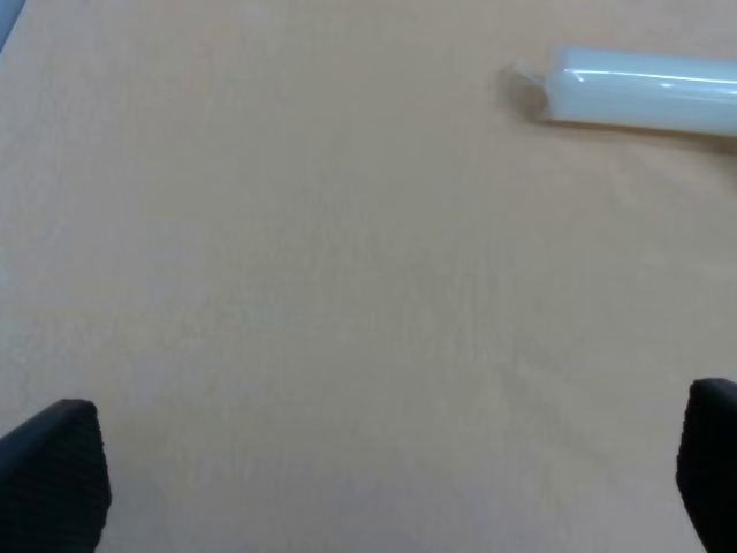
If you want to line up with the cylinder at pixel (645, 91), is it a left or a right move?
right
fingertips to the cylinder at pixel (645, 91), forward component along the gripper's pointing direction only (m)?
0.360 meters
